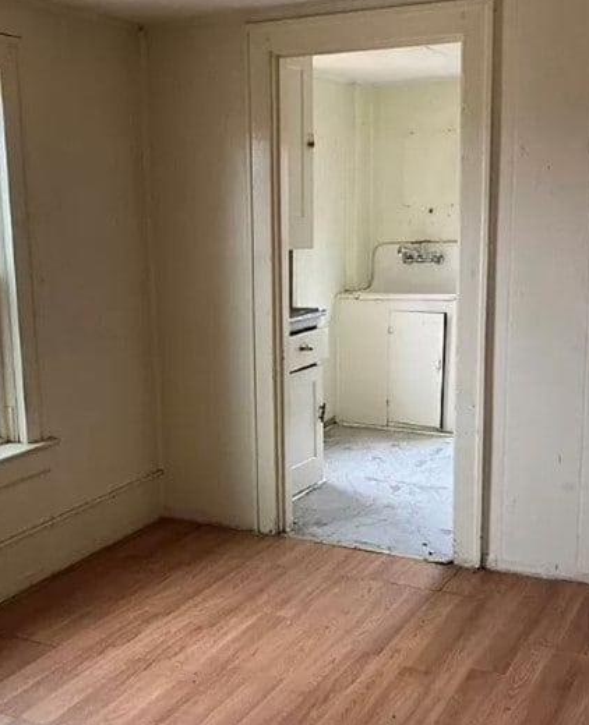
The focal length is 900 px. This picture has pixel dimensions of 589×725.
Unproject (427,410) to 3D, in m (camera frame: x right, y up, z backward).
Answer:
(0.85, -0.31, -5.77)

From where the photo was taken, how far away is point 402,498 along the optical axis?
4.48 meters

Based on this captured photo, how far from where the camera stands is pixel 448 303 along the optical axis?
5651mm

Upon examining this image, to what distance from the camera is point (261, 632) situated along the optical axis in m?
3.10

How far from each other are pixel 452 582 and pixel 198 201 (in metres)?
1.92

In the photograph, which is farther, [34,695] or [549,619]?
[549,619]

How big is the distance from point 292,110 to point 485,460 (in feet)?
6.04

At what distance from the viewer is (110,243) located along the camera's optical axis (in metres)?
3.81

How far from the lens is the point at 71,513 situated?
368cm

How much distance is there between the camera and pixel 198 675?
281 cm

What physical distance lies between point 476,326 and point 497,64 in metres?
0.96

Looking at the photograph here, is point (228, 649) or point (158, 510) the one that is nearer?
point (228, 649)

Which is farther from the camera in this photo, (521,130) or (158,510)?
(158,510)

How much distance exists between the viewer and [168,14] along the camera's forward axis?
3.69 metres

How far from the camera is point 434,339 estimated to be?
570 centimetres

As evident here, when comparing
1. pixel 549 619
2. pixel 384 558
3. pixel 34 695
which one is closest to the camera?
pixel 34 695

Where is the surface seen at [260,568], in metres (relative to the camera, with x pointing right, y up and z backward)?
(-0.14, -0.84, -3.66)

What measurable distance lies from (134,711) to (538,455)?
178 cm

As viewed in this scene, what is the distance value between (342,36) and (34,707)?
268 centimetres

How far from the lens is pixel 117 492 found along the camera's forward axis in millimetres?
3965

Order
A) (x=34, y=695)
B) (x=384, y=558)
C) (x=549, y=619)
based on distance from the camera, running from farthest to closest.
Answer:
(x=384, y=558) → (x=549, y=619) → (x=34, y=695)

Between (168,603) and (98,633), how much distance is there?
1.08ft

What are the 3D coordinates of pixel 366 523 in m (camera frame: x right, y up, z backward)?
(0.33, -0.74, -4.14)
